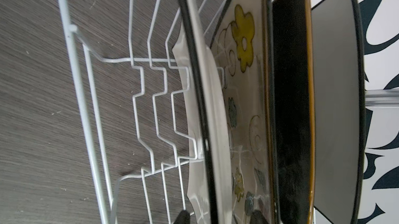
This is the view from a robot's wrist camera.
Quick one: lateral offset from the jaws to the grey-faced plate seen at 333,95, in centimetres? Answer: 11.1 centimetres to the right
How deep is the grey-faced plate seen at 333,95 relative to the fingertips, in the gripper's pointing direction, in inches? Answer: 3.9 inches
